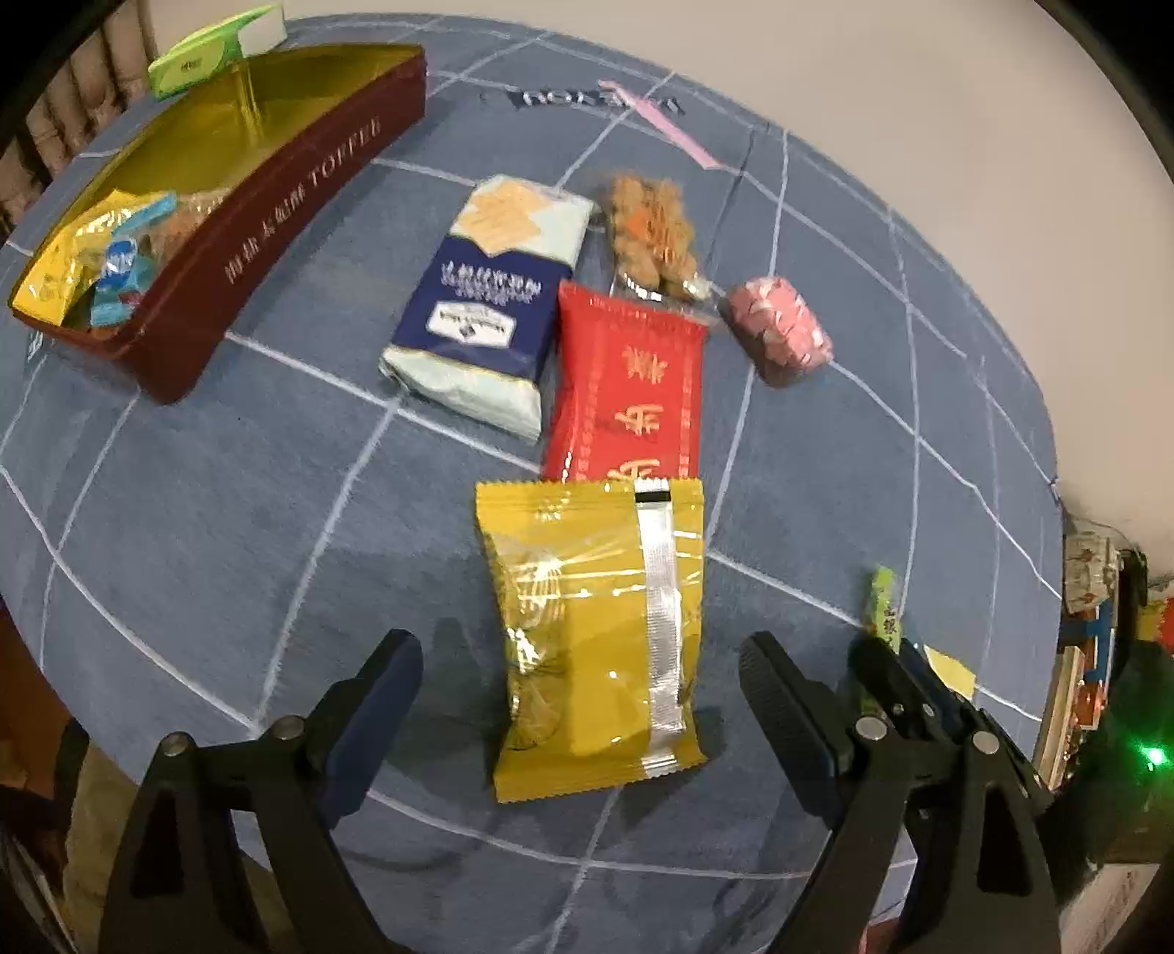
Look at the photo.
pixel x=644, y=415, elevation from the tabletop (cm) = 1.6
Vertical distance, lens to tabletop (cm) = 14.7
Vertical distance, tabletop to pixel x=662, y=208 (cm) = 2.0
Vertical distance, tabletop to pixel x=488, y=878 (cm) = 0.0
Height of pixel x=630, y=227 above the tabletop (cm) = 1.9
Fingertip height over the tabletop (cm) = 1.5
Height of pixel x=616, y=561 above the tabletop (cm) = 2.1
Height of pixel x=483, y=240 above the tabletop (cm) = 1.5
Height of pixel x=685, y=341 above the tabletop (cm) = 1.7
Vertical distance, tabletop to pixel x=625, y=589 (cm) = 2.1
